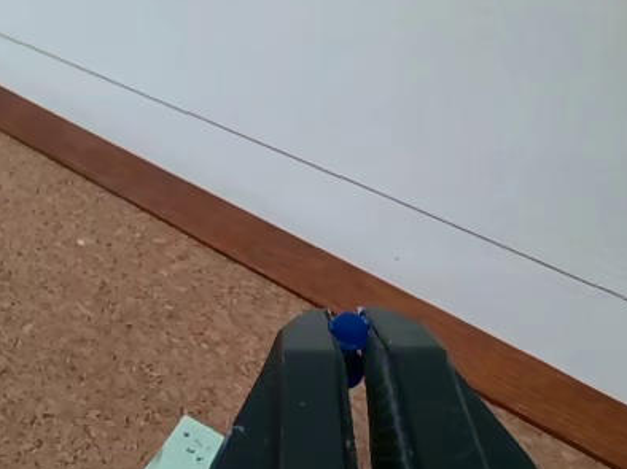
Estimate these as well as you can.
Give the depth of the spot at column 62, row 67 relative to the camera. Round it.
Answer:
About 25 centimetres.
For the log: distance between the spot at column 495, row 310 and the blue pushpin @ column 347, row 326? Round it.
Answer:
About 10 centimetres.
depth from camera for the blue pushpin @ column 347, row 326
Round it.
Answer:
About 9 centimetres.
Which has more distance from the camera: the spot at column 27, row 385 or the spot at column 573, row 229?
Answer:
The spot at column 573, row 229.
distance camera the spot at column 19, row 296
Round it.
Answer:
About 17 centimetres.
Distance between the spot at column 179, row 425 and the spot at column 19, row 296 please
Round it.
Answer:
About 6 centimetres.
